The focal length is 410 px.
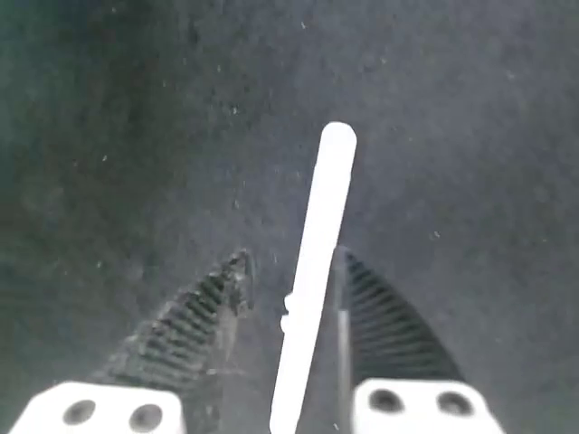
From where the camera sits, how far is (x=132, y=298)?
0.564 feet

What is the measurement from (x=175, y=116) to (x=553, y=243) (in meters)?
0.15

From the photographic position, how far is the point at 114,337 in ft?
0.59

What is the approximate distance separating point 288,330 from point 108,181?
0.310 feet

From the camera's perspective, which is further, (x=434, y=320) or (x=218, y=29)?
(x=434, y=320)

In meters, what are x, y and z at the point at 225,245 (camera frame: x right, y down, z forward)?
(-0.023, 0.013, 0.163)

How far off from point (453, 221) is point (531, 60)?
0.06m

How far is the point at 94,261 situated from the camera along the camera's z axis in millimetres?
165

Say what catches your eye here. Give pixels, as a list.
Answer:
- white stick [317,243]

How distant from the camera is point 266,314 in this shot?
0.17 m

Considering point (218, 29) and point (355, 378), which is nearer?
point (355, 378)

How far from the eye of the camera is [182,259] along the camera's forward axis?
165 millimetres

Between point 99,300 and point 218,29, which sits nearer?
point 218,29

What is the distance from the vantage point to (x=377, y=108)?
5.63 inches

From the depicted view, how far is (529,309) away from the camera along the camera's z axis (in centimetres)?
17.3

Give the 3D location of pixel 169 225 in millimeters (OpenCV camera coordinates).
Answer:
(-45, 5, 160)

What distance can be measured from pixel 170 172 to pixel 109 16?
54mm

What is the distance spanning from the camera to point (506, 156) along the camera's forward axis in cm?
14.9
